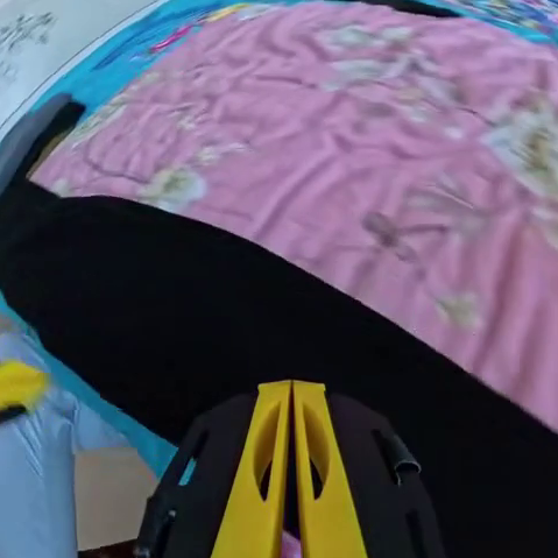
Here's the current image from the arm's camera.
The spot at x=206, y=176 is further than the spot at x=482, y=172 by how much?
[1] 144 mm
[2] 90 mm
[2] 90 mm
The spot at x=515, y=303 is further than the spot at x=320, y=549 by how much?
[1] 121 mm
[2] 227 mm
[2] 227 mm
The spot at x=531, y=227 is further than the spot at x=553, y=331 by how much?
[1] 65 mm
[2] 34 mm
[1] 65 mm
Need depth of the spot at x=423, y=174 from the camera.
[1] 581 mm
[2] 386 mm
[2] 386 mm
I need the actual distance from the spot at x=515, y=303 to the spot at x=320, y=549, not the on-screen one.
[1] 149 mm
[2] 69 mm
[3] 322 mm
[3] 322 mm
